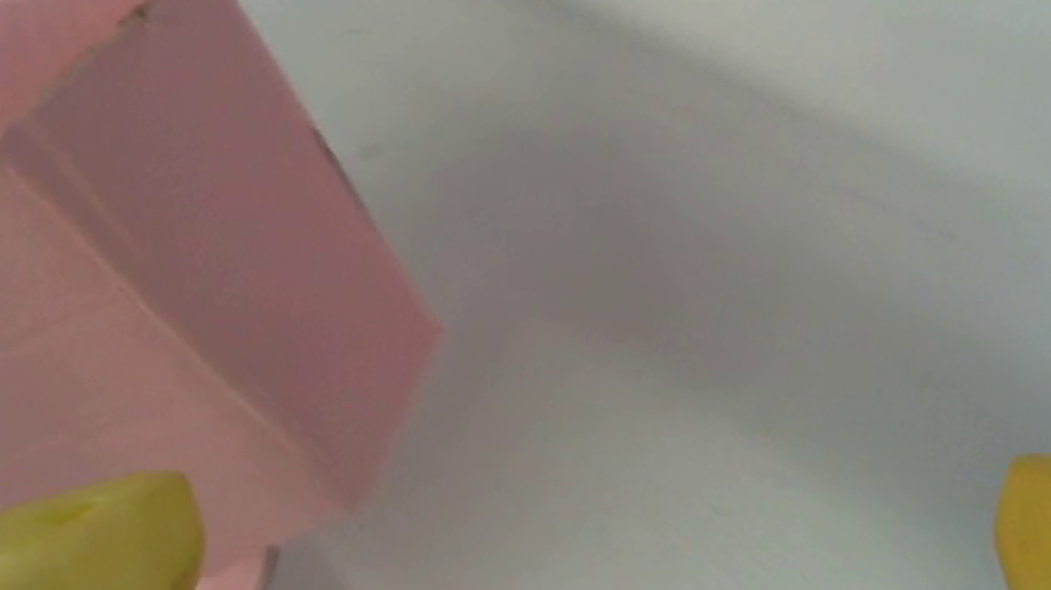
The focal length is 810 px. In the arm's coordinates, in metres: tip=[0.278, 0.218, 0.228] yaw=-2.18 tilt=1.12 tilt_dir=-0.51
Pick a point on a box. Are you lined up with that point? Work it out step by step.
Box: at (181, 250)
Where the gripper would land, going straight down: below the image
Gap right in the image: about -0.074 m
Gap up in the image: about 0.048 m
Image right, in the arm's axes = (cos(yaw), sin(yaw)) = (cos(-2.18), sin(-2.18)) = (-0.572, -0.820)
Image up, in the arm's axes = (-sin(yaw), cos(yaw)) = (0.820, -0.572)
Move = gap right * image right + gap up * image up = -0.074 * (-0.572, -0.820) + 0.048 * (0.820, -0.572) = (0.082, 0.033) m
New position = tip + move = (0.278, 0.218) + (0.082, 0.033) = (0.360, 0.251) m
Distance to move = sqrt(0.082^2 + 0.033^2) = 0.088 m
Lined up (within 0.02 m)? 0.088 >= 0.02, so no
